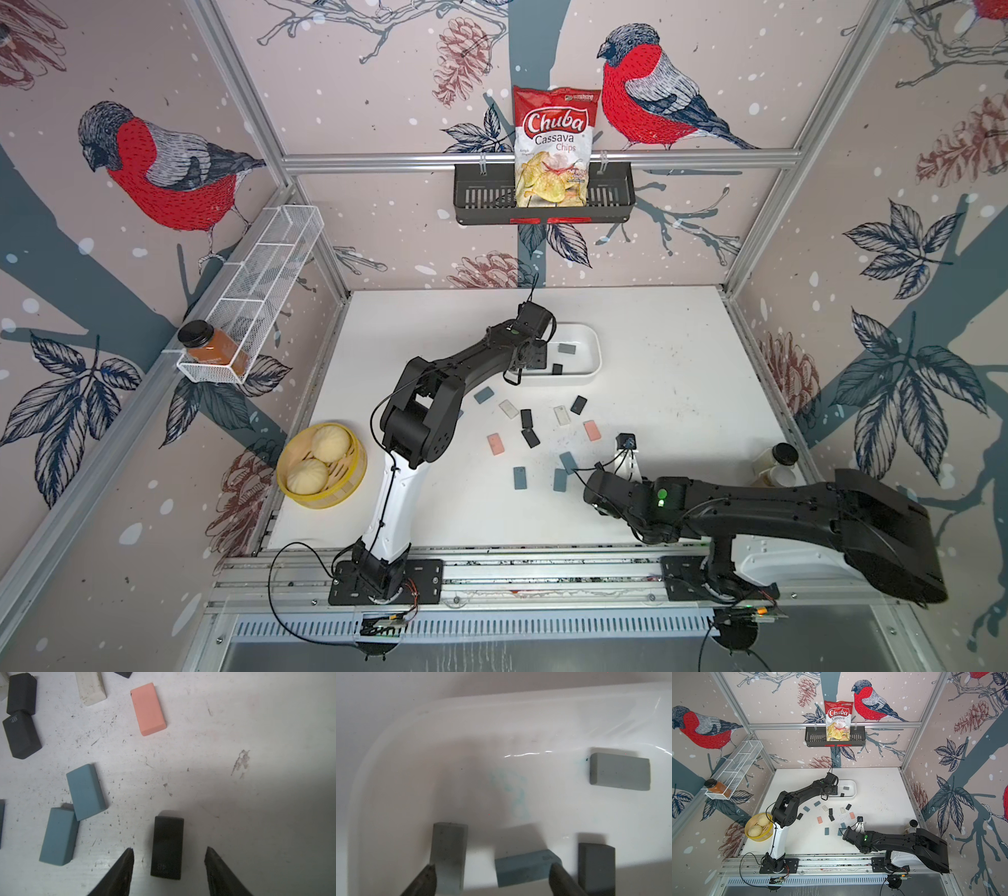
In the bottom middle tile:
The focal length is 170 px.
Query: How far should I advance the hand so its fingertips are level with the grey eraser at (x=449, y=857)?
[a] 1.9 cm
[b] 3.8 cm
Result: a
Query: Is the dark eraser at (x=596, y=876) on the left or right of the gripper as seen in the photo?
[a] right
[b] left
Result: a
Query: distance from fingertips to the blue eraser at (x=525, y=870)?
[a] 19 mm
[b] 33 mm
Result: b
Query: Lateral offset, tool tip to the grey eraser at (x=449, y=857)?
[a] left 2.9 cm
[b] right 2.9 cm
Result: a
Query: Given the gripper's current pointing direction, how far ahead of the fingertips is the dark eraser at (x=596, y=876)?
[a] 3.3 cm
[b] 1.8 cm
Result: b
